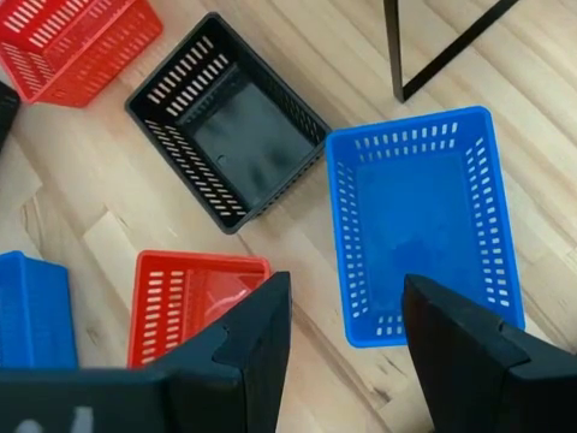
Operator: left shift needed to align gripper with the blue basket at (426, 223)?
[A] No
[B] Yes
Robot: A
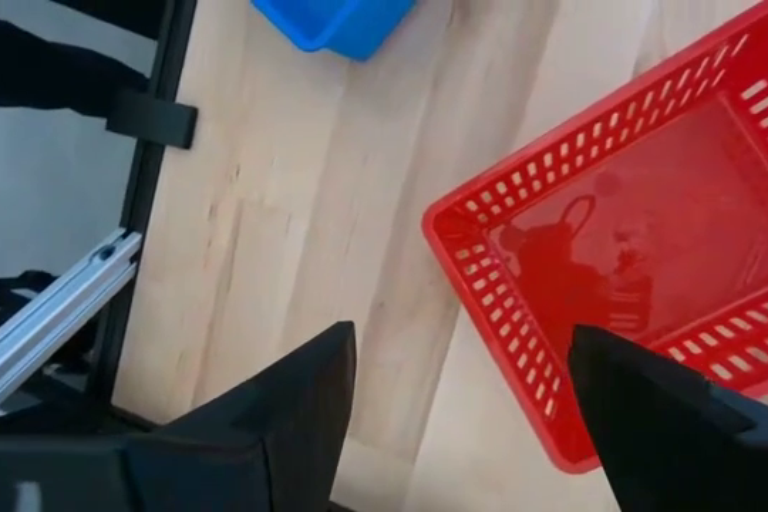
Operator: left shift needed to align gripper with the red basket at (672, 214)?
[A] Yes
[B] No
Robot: B
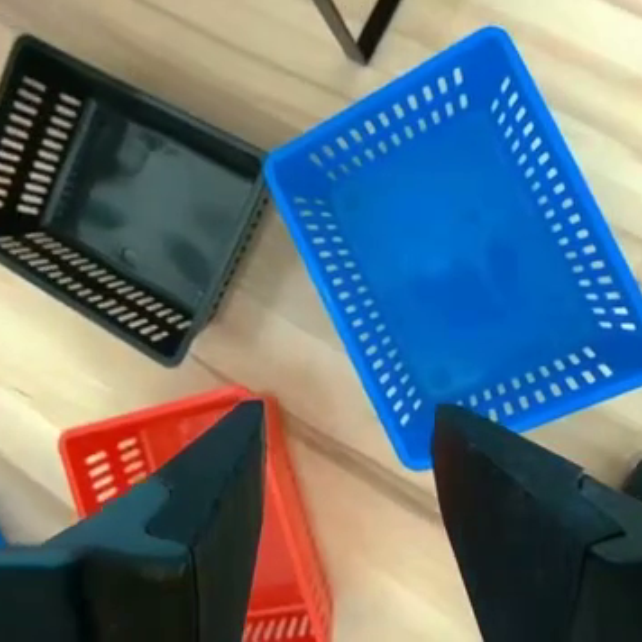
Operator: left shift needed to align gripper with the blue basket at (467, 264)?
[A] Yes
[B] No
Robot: B
